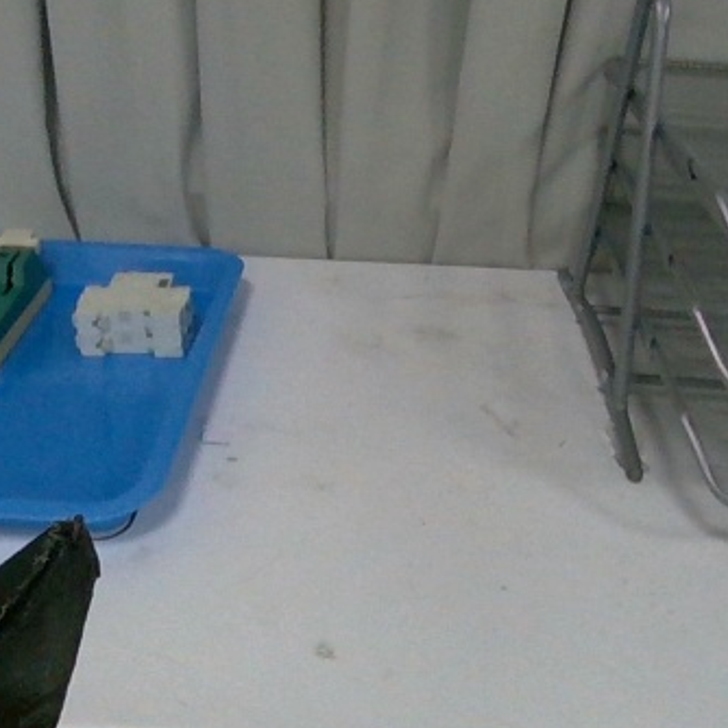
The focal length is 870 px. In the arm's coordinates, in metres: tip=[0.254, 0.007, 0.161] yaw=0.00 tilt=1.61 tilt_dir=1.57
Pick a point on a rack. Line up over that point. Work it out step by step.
Rack: at (648, 136)
Going straight down, the gripper lands: below the picture
Gap right in the picture ≈ 0.161 m
Gap up in the picture ≈ 0.412 m
Picture right, in the arm's axes = (cos(yaw), sin(yaw)) = (cos(0.00), sin(0.00)) = (1.000, 0.000)
Picture up, in the arm's axes = (-sin(yaw), cos(yaw)) = (0.000, 1.000)
Move = gap right × picture right + gap up × picture up = 0.161 × (1.000, 0.000) + 0.412 × (0.000, 1.000) = (0.161, 0.412) m
Target = tip + move = (0.254, 0.007) + (0.161, 0.412) = (0.415, 0.419) m
Distance to move = √(0.161² + 0.412²) = 0.442 m
Lined up before the move (within 0.02 m)? 0.442 ≥ 0.02, so no
